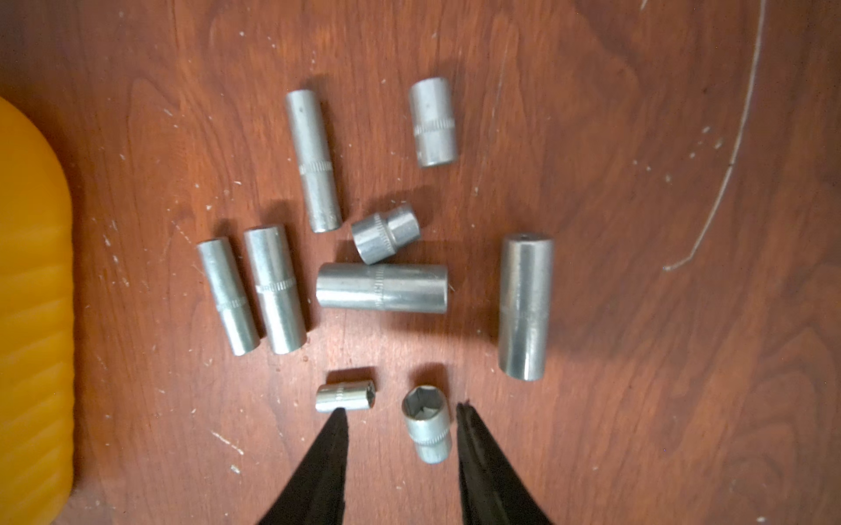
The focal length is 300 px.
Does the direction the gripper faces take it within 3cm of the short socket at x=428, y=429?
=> yes
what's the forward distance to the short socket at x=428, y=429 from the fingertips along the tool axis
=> approximately 0.009m
